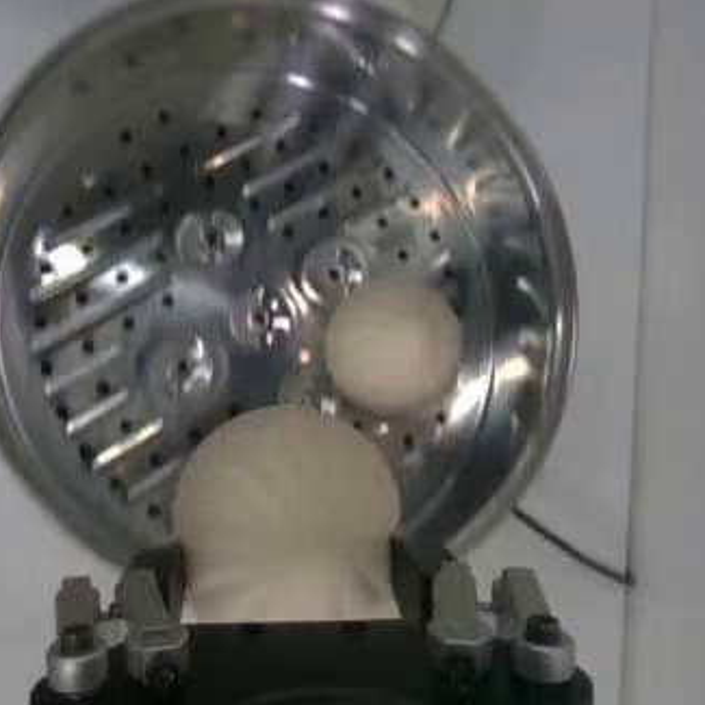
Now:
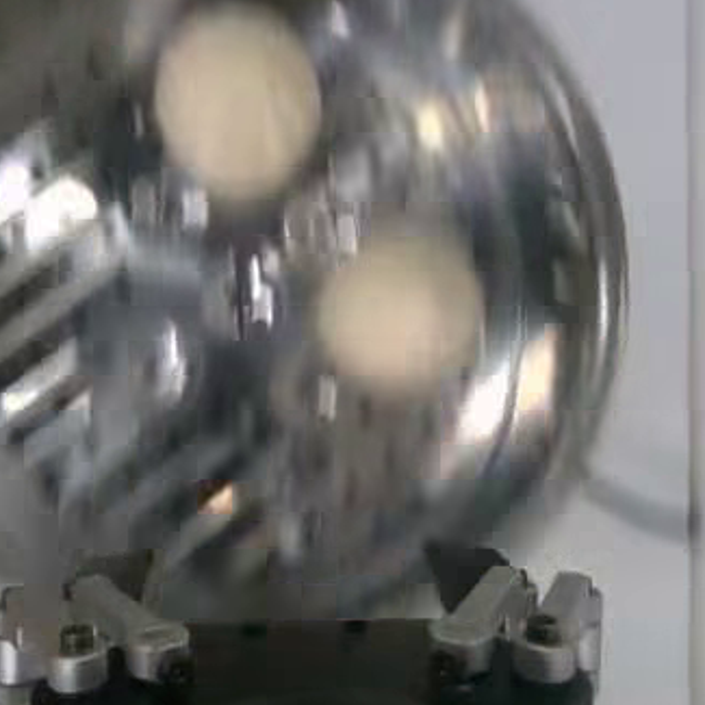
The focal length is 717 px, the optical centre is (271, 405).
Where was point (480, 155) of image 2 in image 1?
[467, 225]
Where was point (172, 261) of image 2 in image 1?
[210, 281]
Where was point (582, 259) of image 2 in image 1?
[543, 317]
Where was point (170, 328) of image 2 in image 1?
[202, 336]
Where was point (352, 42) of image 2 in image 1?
[370, 122]
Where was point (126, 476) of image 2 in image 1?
[152, 460]
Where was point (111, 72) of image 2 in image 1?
[180, 126]
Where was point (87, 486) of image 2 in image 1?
[117, 460]
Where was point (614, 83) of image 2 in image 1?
[586, 190]
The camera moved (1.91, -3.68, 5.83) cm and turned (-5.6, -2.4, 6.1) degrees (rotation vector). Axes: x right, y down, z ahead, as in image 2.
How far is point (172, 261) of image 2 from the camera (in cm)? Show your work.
Same point in image 1: (210, 281)
Lens distortion: small
With the camera's turn undone = (210, 281) rotated by (5.6, 2.4, -6.1) degrees = (222, 214)
Disparity in x = 222 - 172 = 50 px
Pixels from centre = 222 - 271 = -49 px
Depth = (focal length * move right - pixels from centre * move ahead) / disparity = (717 * 1.91 - (-49) * 5.83) / 50 = (1369.47 - (-285.67)) / 50 = 1655.14 / 50 = 33.1 cm
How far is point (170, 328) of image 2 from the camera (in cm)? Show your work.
Same point in image 1: (202, 336)
Lens distortion: small
With the camera's turn undone = (202, 336) rotated by (5.6, 2.4, -6.1) degrees = (221, 271)
Disparity in y = 271 - 328 = -57 px
Pixels from centre = 271 - 405 = -134 px
Depth = (focal length * move down - pixels from centre * move ahead) / disparity = (717 * (-3.68) - (-134) * 5.83) / (-57) = (-2638.56 - (-781.22)) / (-57) = -1857.34 / (-57) = 32.6 cm
